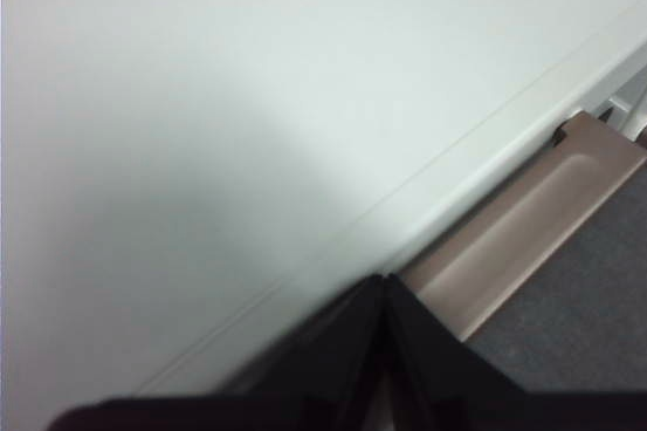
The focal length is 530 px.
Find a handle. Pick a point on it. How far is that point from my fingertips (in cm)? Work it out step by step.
Where the fingertips would meet: at (387, 313), depth ≈ 12.3 cm
Handle: at (463, 275), depth ≈ 14.8 cm
Forward = object depth - fingertip depth = 14.8 - 12.3 = 2.5 cm
Right of the fingertips ≈ 2.1 cm
Down from the fingertips ≈ -0.5 cm
Total distance = √(forward² + right² + down²) = √(2.5² + 2.1² + (-0.5)²) = 3.3 cm
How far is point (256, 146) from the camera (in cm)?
15.0
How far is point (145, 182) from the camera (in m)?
0.144
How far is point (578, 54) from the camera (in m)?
0.173
